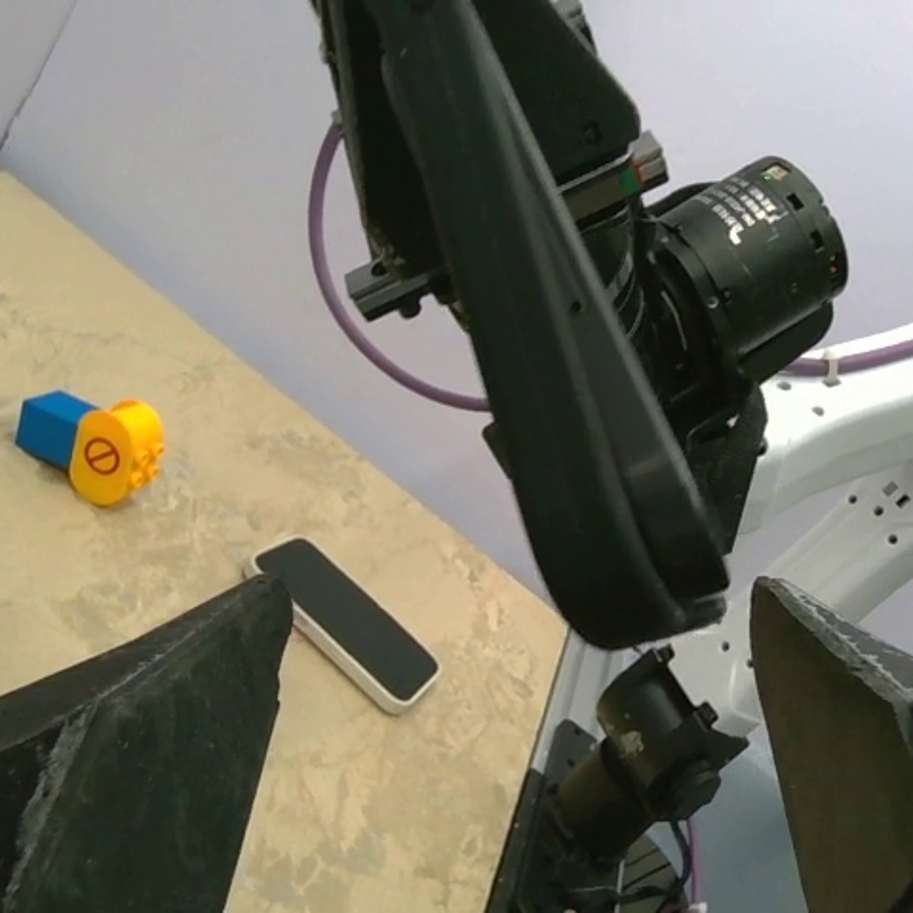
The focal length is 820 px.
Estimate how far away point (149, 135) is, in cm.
78.2
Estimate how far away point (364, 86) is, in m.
0.14
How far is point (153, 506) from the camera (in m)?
0.55
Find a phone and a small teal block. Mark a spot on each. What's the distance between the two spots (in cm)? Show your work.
Phone: pixel (362, 638), depth: about 57.2 cm
Small teal block: pixel (54, 409), depth: about 50.6 cm
Offset in the image plane: about 23.6 cm
Depth offset = 57.2 - 50.6 = 6.6 cm
Distance = sqrt(offset in the image plane^2 + depth offset^2) = sqrt(23.6^2 + 6.6^2) = 24.5 cm
